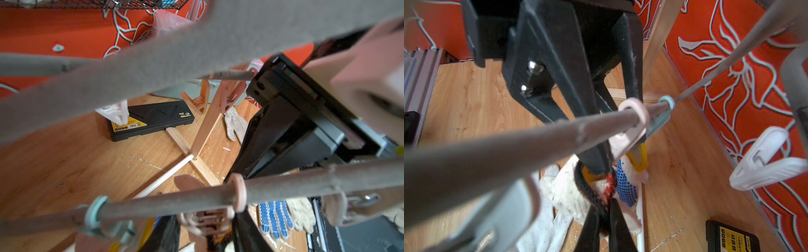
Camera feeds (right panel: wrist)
Prompt: What's the 3D distance the spot at [684, 158] to the spot at [629, 215] (centimeters)? No need to be exact. Answer in a sentence.
Response: In the real scene, the spot at [684, 158] and the spot at [629, 215] are separated by 35 cm, point to point.

Prompt: Camera-to-spot at [629, 215] range (centimeters)? No need to be exact. Answer in a sentence.
Response: The picture puts the spot at [629, 215] at a depth of 8 cm.

Prompt: Does the camera see the spot at [730, 196] at a greater distance than the spot at [473, 39]? Reply YES or NO.
Response: YES

Prompt: Compute the norm of the vector from the spot at [716, 121] to the spot at [473, 39]. Answer in centimeters. No need to be exact. Answer in a sentence.
Response: Taking depth into account, the spot at [716, 121] and the spot at [473, 39] are 53 cm apart.

Prompt: How far away from the viewer does the spot at [643, 227] sit (centimeters)? No need to be exact. Answer in a sentence.
Response: The depth of the spot at [643, 227] is 30 cm.

